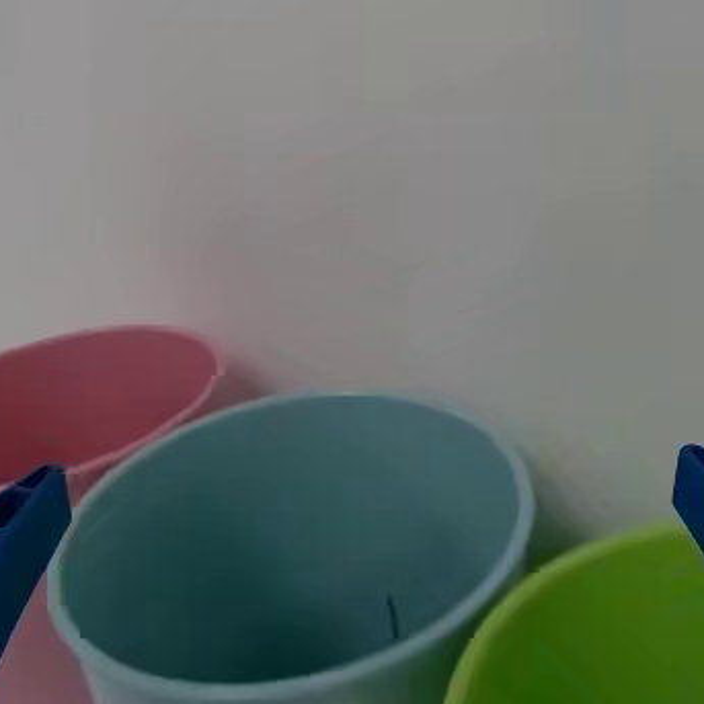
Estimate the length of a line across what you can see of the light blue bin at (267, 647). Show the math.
Physical size: about 11.1 cm
Edges: (72, 647), (460, 647)
Size in the image = 460 - 72 = 388 px
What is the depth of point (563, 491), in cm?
31.9
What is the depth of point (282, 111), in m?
0.359
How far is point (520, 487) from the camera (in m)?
0.281
